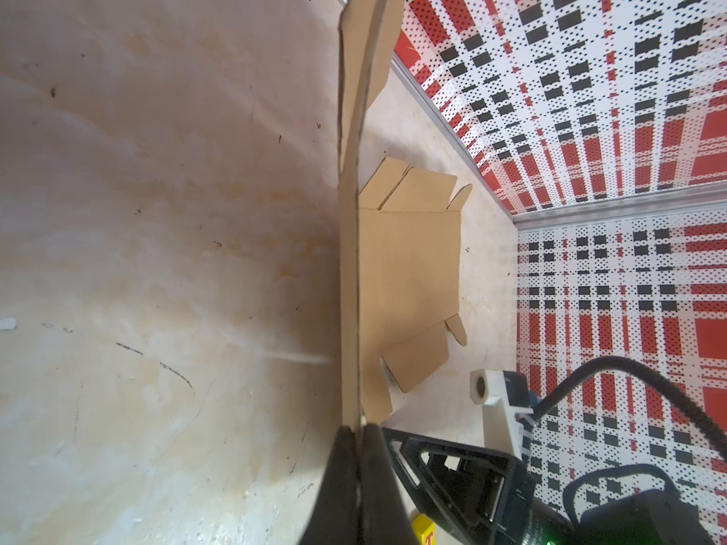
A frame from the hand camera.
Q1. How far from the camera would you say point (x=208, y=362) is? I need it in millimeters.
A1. 193mm

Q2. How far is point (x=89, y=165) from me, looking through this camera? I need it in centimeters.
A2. 15cm

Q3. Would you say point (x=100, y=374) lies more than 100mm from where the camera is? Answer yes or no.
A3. yes

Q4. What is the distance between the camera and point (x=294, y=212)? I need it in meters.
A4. 0.25m

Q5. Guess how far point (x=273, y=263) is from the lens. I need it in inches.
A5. 9in

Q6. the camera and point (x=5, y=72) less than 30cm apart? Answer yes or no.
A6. yes

